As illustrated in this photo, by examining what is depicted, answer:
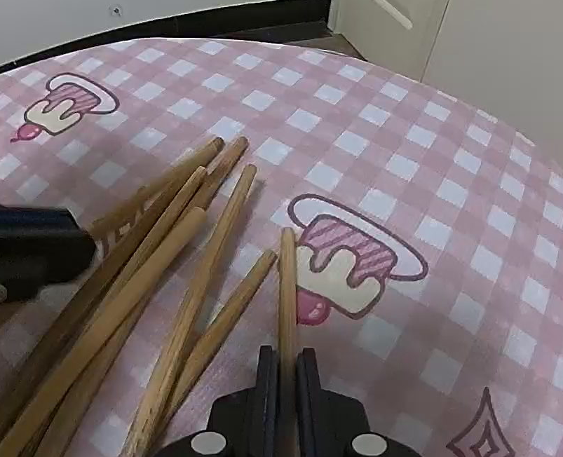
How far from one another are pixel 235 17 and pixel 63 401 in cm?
156.0

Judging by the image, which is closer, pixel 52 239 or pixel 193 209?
pixel 52 239

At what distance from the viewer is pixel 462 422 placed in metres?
0.118

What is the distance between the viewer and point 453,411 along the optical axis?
0.393 feet

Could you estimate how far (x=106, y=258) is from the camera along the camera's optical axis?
141 millimetres

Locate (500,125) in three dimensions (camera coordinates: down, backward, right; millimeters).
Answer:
(-56, -203, 115)

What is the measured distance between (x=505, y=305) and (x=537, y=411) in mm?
41

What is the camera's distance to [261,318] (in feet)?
0.443

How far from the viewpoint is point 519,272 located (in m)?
0.151

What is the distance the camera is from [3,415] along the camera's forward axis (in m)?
0.106

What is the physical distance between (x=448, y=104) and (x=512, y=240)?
84mm

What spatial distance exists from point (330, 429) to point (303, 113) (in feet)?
0.469

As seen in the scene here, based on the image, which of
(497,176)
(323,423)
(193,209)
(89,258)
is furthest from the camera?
(497,176)

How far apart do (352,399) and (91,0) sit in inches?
58.61

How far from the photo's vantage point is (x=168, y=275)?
0.142 metres

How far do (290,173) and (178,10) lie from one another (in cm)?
143.8

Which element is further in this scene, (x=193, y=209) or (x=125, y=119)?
(x=125, y=119)

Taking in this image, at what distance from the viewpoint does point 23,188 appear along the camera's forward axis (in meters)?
0.160

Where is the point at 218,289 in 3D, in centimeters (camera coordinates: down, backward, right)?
(2.0, -14.0, -2.1)

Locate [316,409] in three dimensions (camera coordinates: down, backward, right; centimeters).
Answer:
(4.1, -9.1, 0.8)

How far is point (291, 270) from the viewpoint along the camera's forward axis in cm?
14.3

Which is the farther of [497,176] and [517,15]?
[517,15]

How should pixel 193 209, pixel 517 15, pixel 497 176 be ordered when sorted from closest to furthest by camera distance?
pixel 193 209 → pixel 497 176 → pixel 517 15
